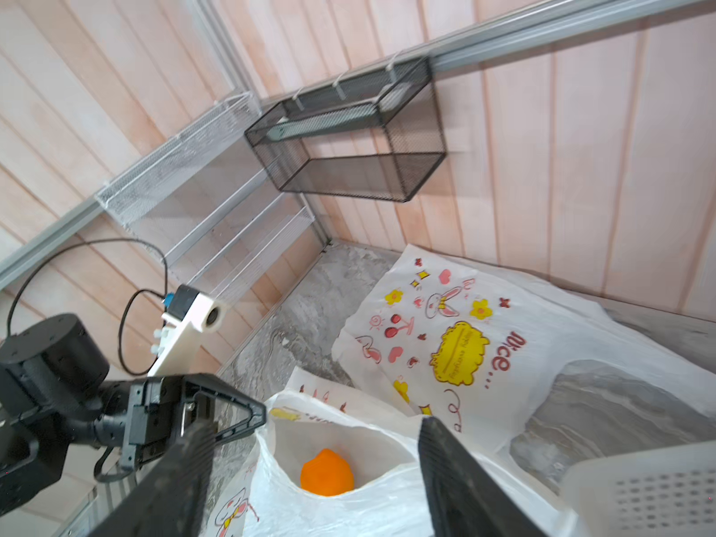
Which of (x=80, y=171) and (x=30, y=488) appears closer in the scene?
(x=30, y=488)

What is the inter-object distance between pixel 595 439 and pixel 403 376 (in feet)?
0.756

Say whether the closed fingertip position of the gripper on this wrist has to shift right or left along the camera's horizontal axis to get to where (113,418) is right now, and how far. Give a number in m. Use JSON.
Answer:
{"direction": "left", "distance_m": 0.194}

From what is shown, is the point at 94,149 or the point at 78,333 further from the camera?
the point at 94,149

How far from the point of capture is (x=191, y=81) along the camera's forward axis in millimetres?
593

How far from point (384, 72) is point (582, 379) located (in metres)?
0.462

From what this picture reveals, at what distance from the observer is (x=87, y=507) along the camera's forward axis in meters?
0.564

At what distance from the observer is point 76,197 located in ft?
1.592

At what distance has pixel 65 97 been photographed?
17.92 inches

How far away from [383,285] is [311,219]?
0.844ft

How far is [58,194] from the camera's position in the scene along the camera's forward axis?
1.532ft

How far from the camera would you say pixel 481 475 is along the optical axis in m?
0.077

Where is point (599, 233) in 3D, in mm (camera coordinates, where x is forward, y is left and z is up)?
(480, -341, 48)

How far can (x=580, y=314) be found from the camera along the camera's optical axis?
18.36 inches

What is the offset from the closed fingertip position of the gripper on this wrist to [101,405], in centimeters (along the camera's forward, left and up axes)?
(13.7, 20.9, -6.1)

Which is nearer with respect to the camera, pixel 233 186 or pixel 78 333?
pixel 78 333

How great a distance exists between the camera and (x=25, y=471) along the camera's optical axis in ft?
0.699

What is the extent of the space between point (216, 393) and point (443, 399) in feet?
1.076

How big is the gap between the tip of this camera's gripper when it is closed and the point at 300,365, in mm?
565

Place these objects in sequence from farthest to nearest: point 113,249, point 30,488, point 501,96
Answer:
point 113,249 > point 501,96 > point 30,488

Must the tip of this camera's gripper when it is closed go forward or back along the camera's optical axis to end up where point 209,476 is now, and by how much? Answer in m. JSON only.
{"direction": "back", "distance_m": 0.020}

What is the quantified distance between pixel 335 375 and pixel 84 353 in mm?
415

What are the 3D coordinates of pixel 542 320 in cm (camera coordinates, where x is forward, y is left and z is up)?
(48.3, -26.6, -7.0)

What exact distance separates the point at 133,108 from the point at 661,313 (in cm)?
91.2

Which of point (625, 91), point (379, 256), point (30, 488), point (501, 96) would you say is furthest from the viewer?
point (379, 256)

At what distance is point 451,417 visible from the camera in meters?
0.440

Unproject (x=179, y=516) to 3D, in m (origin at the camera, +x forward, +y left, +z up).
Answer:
(0.057, 0.036, -0.047)
